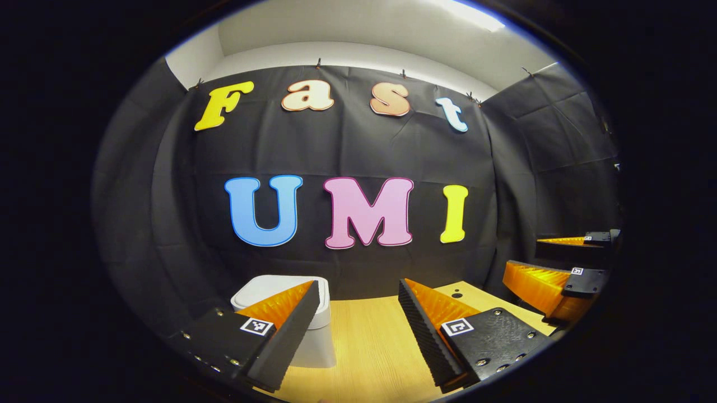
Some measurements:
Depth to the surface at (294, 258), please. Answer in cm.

66.8 cm

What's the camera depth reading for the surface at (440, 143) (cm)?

74.1 cm

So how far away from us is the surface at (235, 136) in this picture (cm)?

60.2 cm

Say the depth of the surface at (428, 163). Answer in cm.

73.3 cm

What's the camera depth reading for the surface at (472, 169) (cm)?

76.0 cm

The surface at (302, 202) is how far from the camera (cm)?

66.6 cm

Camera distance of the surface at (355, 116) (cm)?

68.9 cm

